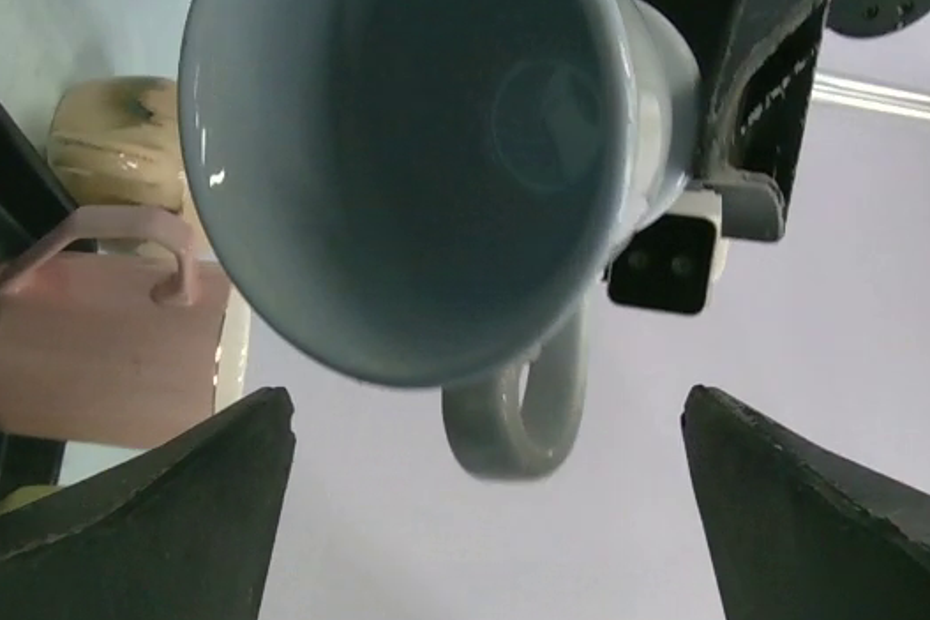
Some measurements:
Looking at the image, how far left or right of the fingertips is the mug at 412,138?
Left 0.5 inches
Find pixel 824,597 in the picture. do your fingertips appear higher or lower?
Higher
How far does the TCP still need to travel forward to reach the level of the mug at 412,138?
1.0 inches
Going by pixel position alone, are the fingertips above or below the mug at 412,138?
Below
